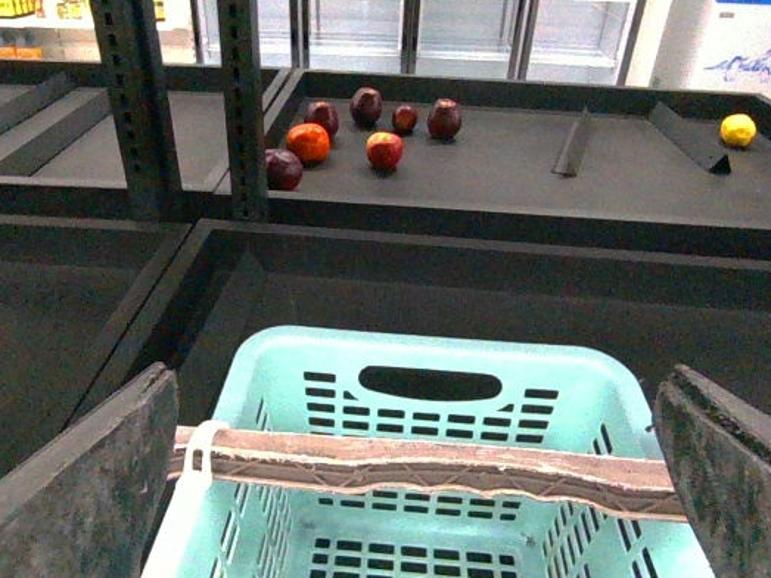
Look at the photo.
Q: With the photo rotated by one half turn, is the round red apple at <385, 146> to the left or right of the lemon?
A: right
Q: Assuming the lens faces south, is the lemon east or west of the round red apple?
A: west
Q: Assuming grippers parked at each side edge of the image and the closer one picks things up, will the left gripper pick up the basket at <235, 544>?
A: yes
